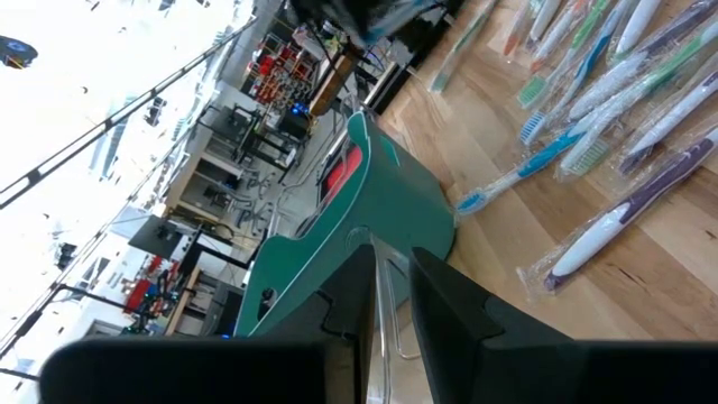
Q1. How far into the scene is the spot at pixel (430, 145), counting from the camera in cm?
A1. 50

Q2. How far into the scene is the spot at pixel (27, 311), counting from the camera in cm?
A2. 306

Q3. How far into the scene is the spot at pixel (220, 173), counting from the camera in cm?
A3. 424

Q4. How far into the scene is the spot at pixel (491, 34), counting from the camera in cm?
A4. 49

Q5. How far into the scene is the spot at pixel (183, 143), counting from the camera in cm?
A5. 406

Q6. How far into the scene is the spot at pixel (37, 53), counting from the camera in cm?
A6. 296

